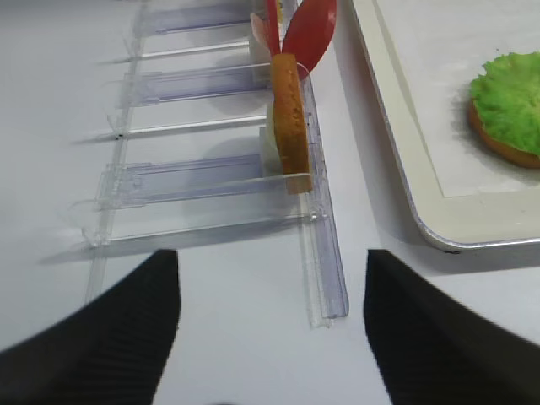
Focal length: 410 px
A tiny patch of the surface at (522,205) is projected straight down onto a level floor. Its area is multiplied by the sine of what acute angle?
89 deg
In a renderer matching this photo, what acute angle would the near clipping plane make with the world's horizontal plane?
32 deg
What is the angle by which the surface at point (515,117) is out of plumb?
85 deg
